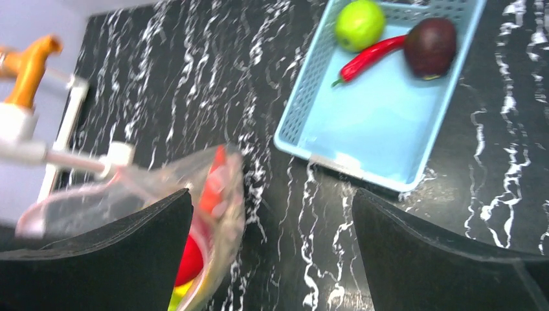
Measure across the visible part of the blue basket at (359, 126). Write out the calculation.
Real size ≈ 21.6 cm
Edges: (310, 47), (450, 100)
Size in pixels = √((450 - 310)² + (100 - 47)²) = 150 px
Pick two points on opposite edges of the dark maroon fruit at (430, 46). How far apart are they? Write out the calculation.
Real size ≈ 8.6 cm
Edges: (430, 17), (430, 79)
Size in pixels = 79 - 17 = 62 px
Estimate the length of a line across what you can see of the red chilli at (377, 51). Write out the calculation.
Real size ≈ 12.4 cm
Edges: (340, 76), (403, 35)
Size in pixels = √((403 - 340)² + (76 - 35)²) = 75 px
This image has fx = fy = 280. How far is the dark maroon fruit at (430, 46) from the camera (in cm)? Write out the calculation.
Depth = focal length · real size / size in pixels = 280 · 8.6 / 62 = 38.8 cm
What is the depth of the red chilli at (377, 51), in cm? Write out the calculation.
Depth = focal length · real size / size in pixels = 280 · 12.4 / 75 = 46.3 cm
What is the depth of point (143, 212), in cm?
10.9
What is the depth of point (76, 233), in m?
0.23
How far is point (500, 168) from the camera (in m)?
0.39
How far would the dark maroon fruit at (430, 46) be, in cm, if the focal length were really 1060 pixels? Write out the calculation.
Depth = focal length · real size / size in pixels = 1060 · 8.6 / 62 = 147.0 cm
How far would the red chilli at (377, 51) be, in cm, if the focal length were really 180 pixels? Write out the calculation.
Depth = focal length · real size / size in pixels = 180 · 12.4 / 75 = 29.8 cm
